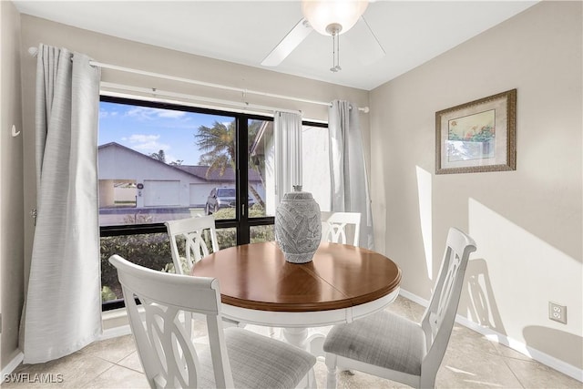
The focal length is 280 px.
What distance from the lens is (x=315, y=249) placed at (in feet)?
4.83

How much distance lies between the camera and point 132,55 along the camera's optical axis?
7.54 ft

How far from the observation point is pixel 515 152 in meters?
2.05

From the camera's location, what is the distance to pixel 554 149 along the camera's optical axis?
185cm

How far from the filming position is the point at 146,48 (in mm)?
2344

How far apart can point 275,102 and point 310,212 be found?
185cm

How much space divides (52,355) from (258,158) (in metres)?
2.21

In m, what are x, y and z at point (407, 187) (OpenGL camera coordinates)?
(1.25, 0.08, -2.98)

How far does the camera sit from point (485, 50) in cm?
223

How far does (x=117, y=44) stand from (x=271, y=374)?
2612 millimetres

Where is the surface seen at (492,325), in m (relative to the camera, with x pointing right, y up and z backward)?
(1.61, -1.05, -2.22)

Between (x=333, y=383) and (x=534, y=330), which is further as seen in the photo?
(x=534, y=330)

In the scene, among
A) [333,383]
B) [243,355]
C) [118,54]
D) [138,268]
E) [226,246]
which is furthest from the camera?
[226,246]

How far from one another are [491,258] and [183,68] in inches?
120

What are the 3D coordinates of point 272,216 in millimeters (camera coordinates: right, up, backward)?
(-199, -233, -2955)

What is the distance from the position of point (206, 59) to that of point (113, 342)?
2.51 meters

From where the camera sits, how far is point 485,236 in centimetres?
226

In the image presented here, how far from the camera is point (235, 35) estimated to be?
2.25 m

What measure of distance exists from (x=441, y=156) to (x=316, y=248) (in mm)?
1820

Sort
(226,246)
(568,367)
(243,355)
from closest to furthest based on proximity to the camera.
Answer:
1. (243,355)
2. (568,367)
3. (226,246)

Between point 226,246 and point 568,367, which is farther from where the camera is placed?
point 226,246

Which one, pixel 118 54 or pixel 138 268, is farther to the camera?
pixel 118 54

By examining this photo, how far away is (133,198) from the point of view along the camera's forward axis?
242 cm
